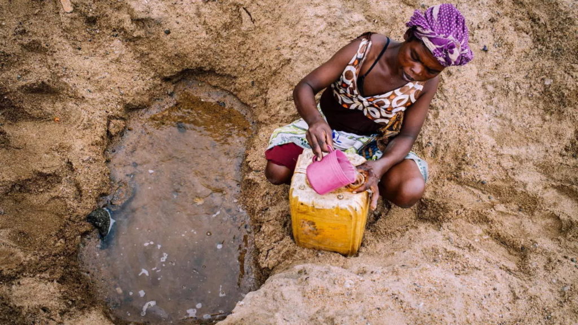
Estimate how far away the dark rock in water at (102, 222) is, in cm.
202.9
